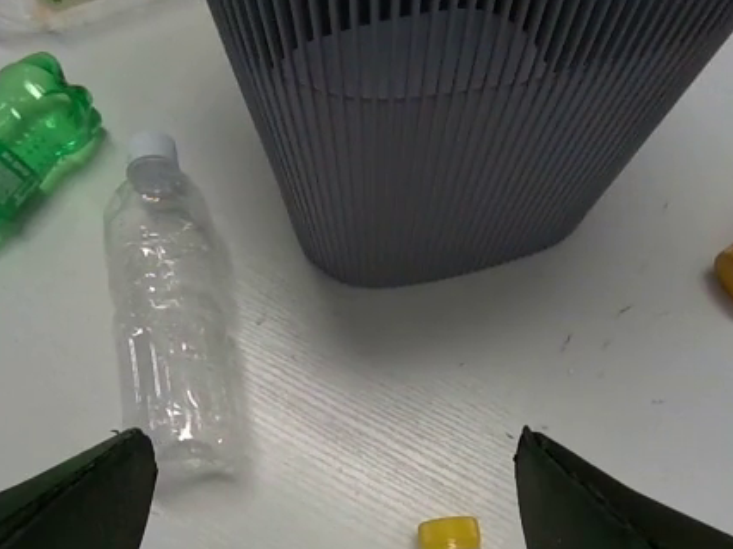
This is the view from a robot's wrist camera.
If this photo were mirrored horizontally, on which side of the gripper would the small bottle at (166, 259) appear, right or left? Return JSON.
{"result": "right"}
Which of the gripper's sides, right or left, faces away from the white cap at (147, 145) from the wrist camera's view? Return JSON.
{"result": "right"}
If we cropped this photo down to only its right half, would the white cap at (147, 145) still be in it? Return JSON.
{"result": "no"}
